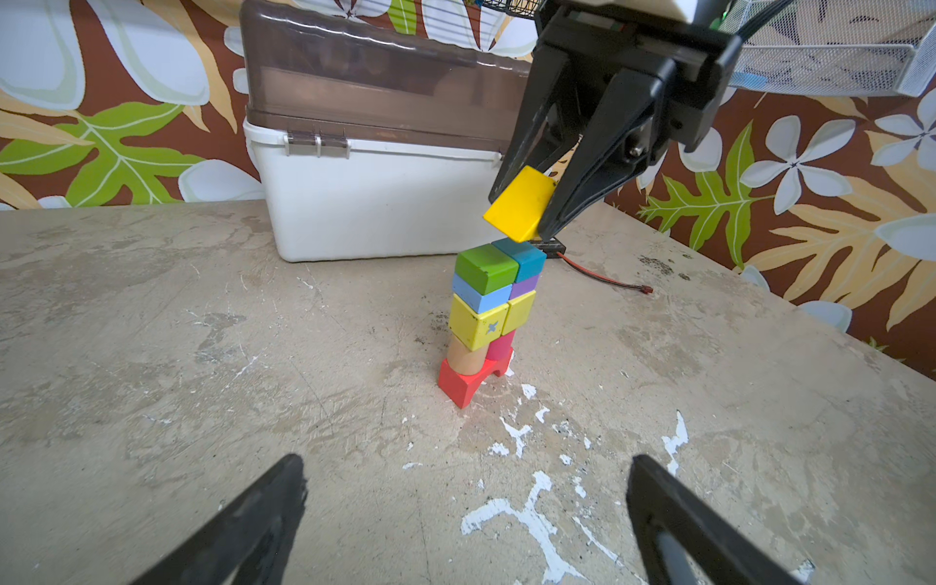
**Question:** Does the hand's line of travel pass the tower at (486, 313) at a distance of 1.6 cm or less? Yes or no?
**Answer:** no

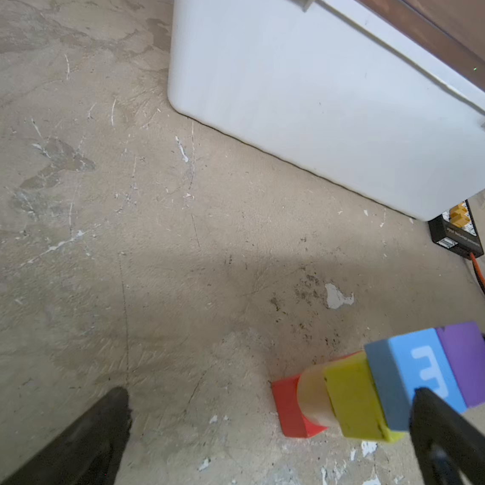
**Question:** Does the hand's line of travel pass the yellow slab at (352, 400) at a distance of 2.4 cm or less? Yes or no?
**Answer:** no

